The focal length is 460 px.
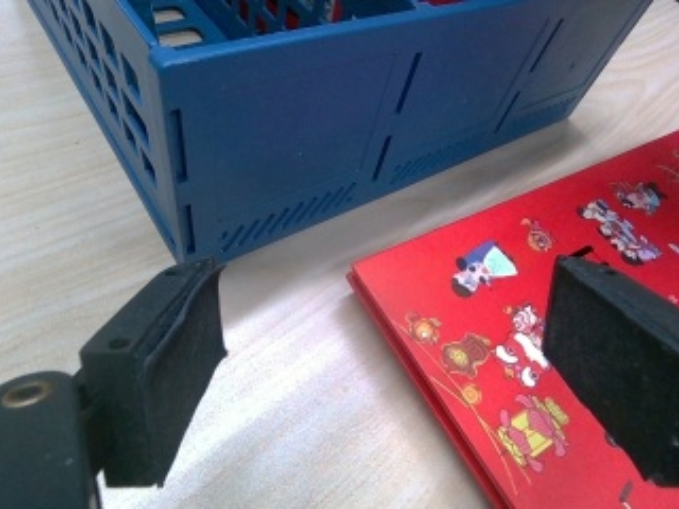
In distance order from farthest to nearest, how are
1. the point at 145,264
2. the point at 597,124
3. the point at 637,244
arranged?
the point at 597,124 → the point at 637,244 → the point at 145,264

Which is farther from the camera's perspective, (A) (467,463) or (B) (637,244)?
(B) (637,244)

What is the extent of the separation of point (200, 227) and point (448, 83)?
0.108 meters

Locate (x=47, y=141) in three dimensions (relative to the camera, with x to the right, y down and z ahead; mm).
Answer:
(-127, -50, 199)

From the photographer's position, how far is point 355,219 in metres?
0.207

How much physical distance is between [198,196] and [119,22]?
0.165 ft

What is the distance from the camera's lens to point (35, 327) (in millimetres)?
152

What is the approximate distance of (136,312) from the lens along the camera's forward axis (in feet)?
0.243

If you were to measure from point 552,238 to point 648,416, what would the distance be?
5.15 inches

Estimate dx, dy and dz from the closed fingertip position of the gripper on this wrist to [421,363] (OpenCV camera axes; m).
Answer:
(0.017, 0.028, 0.036)

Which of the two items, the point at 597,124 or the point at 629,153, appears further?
the point at 597,124

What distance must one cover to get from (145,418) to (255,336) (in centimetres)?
10.2

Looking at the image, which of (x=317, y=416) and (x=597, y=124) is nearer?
(x=317, y=416)

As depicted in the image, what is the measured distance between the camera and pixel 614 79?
1.096ft

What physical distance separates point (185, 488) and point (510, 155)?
0.224m

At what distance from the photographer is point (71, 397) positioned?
0.193ft

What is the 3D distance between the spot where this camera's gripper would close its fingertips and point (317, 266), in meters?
0.077

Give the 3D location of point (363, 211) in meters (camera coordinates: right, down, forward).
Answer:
(0.011, -0.020, 0.211)

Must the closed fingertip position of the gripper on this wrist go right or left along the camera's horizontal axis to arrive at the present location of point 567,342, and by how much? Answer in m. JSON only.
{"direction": "right", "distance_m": 0.036}

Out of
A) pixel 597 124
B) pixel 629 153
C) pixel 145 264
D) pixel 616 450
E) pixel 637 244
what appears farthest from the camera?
pixel 597 124

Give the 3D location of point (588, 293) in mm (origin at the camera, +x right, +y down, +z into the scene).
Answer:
(45, 7, 82)

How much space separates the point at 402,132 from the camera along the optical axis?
0.605 ft

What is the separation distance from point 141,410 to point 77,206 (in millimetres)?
147

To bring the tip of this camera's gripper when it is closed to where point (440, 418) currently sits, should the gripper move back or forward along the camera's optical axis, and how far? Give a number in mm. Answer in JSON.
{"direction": "forward", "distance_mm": 36}

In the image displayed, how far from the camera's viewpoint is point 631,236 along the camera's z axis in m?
0.198

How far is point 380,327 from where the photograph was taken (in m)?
0.163

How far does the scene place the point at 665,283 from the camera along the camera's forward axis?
186mm
